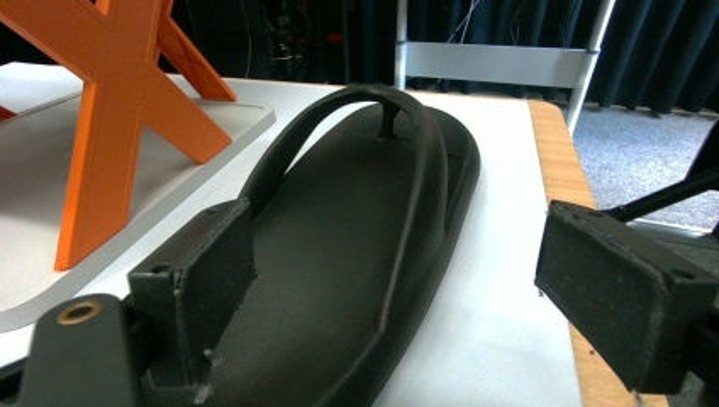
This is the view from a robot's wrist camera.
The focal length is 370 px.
Q: Depth comparison between the white base plate seen at 168,189 and pixel 443,367: which is farther?
A: The white base plate seen at 168,189
Q: Where along the depth axis is pixel 528,94, counting from the camera?
A: About 201.6 cm
Q: How far from the camera would you say pixel 538,126 is?
A: About 37.1 cm
Q: What's the camera's distance to pixel 668,326?
A: About 6.2 cm
